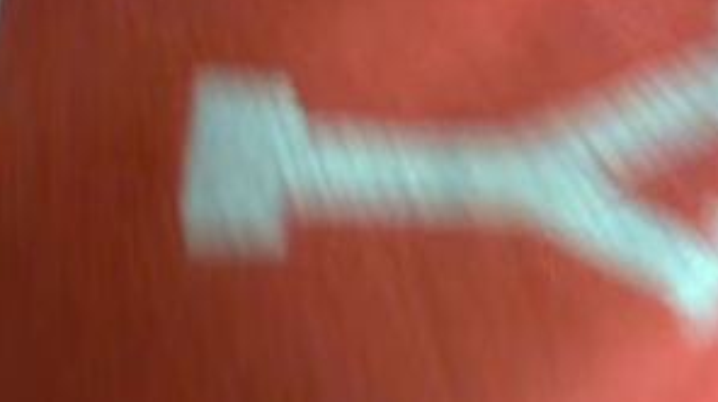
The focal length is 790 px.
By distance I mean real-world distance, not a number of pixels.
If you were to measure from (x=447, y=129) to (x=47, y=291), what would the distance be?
68mm

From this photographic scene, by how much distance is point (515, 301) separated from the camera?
130 millimetres

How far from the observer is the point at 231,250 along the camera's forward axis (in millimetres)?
116

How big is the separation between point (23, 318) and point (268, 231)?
1.48 inches

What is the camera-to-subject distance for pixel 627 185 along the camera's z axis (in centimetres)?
14.2

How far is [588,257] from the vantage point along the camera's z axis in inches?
5.32

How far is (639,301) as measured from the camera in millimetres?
138

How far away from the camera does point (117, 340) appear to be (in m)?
0.11

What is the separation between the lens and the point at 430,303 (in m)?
0.12

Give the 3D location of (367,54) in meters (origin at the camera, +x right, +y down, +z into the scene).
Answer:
(0.001, -0.024, 0.131)

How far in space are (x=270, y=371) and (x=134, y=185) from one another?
0.03 meters

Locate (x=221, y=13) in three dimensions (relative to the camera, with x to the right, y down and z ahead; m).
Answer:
(-0.022, -0.029, 0.122)

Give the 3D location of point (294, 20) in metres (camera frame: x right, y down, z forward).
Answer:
(-0.011, -0.029, 0.127)

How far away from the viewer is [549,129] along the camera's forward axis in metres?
0.14

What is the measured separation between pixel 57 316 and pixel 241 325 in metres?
0.03

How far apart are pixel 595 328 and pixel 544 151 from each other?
31 millimetres

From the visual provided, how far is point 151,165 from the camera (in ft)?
0.38
